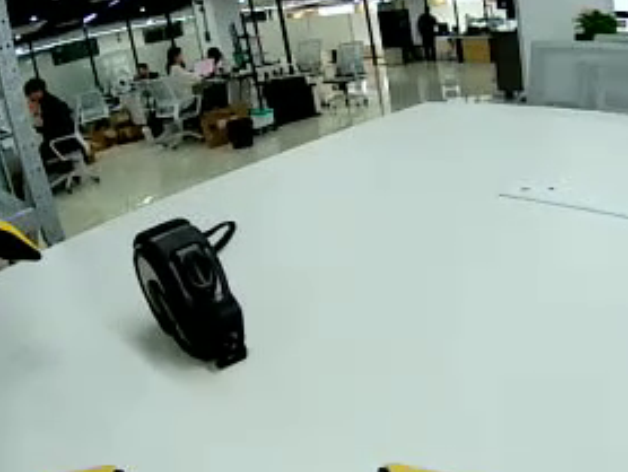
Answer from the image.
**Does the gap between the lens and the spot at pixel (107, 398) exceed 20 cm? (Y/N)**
Y

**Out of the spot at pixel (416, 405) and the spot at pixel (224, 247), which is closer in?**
spot at pixel (416, 405)

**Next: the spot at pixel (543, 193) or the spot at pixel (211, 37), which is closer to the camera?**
spot at pixel (543, 193)

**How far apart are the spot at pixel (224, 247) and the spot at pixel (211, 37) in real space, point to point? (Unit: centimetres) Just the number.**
545.2

